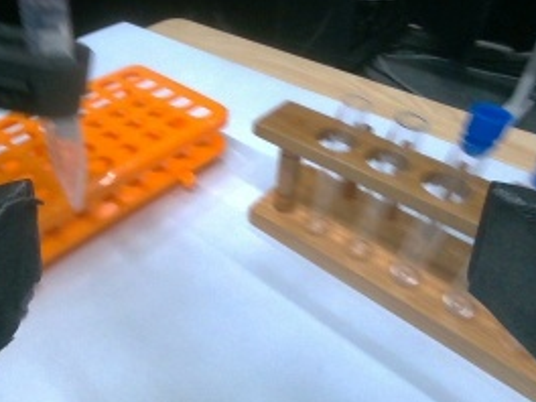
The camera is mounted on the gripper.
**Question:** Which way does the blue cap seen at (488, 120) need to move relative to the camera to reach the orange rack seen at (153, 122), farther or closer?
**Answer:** Farther

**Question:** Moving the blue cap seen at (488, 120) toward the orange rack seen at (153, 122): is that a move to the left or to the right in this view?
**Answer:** Left

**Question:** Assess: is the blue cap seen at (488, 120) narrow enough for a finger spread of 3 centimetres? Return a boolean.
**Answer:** True

